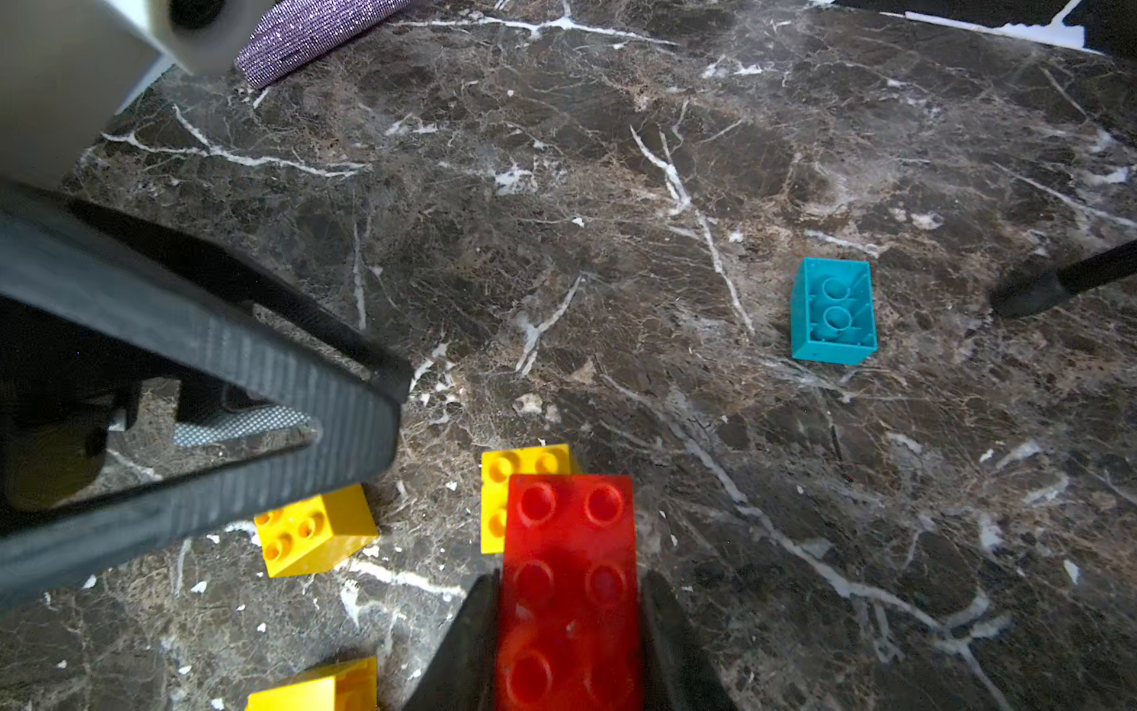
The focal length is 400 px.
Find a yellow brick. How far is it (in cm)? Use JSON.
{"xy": [314, 531], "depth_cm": 17.7}
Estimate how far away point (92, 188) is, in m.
0.341
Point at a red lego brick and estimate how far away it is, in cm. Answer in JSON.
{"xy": [570, 665], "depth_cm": 7.9}
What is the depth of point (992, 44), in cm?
28.0
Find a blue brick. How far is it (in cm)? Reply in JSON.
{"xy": [831, 304], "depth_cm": 20.8}
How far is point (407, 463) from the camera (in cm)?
22.6
